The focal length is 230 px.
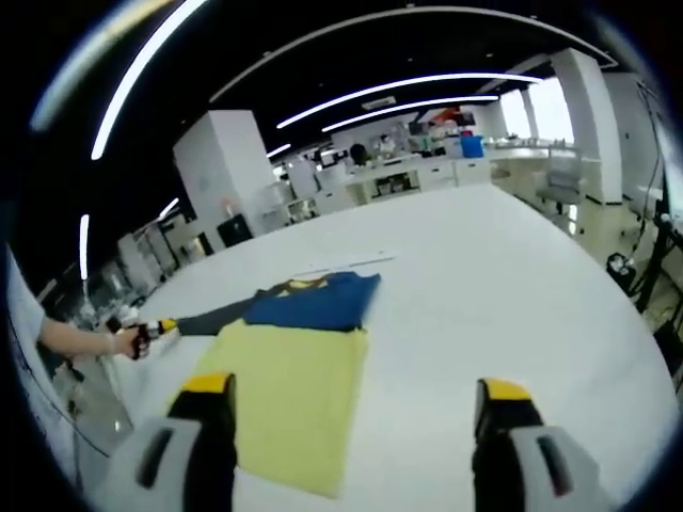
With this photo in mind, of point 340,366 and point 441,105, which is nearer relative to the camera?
point 340,366

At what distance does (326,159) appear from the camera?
18.001 feet

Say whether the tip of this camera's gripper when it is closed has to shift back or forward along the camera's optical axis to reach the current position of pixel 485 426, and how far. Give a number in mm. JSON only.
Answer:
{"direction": "back", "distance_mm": 66}

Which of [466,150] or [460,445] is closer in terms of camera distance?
[460,445]

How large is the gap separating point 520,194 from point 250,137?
4.109 meters

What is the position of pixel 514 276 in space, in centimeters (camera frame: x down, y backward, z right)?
(0.3, -31.7, 28.1)

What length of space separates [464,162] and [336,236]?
191.9 cm

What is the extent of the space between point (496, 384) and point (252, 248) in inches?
46.98

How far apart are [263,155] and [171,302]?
295.5 centimetres

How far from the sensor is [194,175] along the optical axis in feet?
7.848

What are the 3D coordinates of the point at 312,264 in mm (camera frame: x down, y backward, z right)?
(-31, -635, -117)

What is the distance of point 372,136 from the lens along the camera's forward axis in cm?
560.4

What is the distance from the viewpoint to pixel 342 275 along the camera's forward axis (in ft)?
1.632

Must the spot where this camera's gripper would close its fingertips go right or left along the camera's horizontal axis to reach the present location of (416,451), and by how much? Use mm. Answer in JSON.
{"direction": "right", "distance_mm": 50}

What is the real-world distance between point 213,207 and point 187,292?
7.637ft

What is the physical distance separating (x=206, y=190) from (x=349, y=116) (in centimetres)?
468.7

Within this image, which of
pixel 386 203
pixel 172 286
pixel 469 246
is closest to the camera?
pixel 469 246

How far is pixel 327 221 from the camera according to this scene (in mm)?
1025

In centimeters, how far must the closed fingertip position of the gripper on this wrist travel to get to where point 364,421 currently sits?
13.3

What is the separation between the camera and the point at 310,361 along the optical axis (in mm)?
312

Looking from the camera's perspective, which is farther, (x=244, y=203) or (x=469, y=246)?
(x=244, y=203)

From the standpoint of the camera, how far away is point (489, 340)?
0.790 ft

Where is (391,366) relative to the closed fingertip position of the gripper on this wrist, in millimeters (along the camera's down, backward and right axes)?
(62, -139, 37)

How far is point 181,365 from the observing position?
0.383 metres

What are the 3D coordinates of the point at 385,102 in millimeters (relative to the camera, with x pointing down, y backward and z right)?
(-4791, -4840, 908)

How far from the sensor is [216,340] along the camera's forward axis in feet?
1.400

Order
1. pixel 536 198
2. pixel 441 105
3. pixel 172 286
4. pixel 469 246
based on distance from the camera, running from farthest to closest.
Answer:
1. pixel 441 105
2. pixel 536 198
3. pixel 172 286
4. pixel 469 246
